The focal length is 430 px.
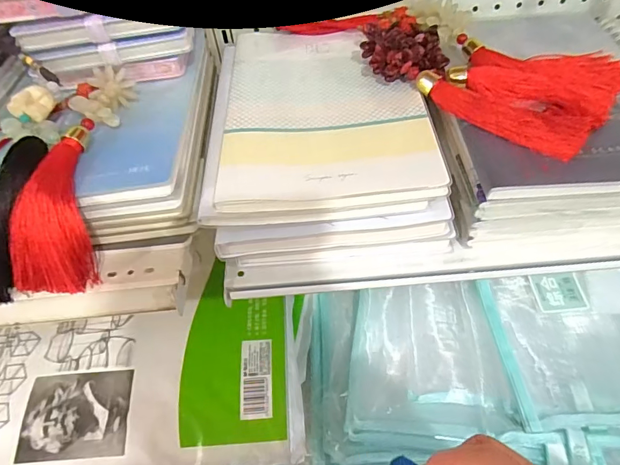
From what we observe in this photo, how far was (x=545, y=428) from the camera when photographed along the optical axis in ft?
1.35

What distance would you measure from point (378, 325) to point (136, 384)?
283mm

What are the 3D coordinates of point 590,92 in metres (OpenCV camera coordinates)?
(0.244, -0.122, 0.368)

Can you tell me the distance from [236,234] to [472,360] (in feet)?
1.04

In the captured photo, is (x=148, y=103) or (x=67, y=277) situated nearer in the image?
(x=67, y=277)

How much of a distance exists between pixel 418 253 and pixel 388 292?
179 millimetres

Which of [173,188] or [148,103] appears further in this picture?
[148,103]

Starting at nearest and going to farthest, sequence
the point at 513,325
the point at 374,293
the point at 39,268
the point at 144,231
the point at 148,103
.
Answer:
the point at 39,268, the point at 144,231, the point at 148,103, the point at 513,325, the point at 374,293

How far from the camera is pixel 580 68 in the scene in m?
0.38

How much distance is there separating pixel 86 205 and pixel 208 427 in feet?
0.86

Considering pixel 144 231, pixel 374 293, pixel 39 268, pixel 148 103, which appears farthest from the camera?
pixel 374 293

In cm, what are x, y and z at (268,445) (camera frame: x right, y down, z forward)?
(-4.3, 22.0, 44.4)

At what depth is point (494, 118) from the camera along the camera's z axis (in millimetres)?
350

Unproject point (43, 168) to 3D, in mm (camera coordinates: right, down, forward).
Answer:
(-200, -48, 327)

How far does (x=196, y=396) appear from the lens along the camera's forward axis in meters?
0.46

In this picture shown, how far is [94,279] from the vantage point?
1.123 feet

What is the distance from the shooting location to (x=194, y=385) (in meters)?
0.47

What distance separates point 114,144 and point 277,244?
0.511 feet

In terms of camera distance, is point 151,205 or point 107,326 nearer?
point 151,205

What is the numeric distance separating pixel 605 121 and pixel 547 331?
24.3 centimetres

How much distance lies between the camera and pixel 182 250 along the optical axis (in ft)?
1.16

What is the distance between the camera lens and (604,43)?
425 millimetres

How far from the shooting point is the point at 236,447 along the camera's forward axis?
0.44 metres
